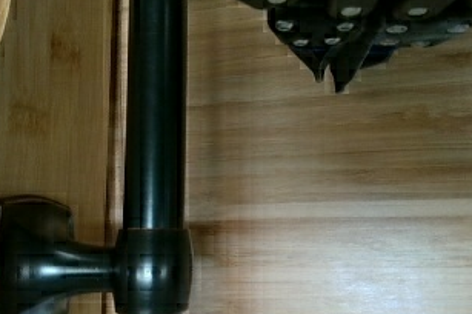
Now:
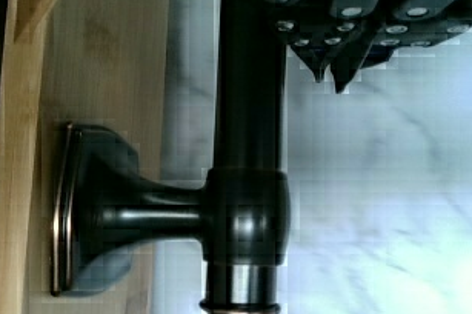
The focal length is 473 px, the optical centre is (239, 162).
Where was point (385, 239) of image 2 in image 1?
hidden
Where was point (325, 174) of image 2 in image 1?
out of view
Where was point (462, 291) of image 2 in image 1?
hidden
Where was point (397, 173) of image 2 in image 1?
hidden
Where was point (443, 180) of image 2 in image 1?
hidden
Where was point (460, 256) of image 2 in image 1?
hidden
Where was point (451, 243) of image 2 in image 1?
hidden
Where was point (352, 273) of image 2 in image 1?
out of view
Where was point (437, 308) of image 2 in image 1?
out of view
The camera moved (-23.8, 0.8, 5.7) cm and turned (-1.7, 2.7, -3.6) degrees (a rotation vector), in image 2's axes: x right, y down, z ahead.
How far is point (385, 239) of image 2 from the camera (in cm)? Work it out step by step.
In image 1: hidden, so can't triangulate
Depth by eye: about 23.5 cm
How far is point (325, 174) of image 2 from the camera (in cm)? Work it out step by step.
In image 1: out of view, so can't triangulate
Depth by eye: about 24.1 cm
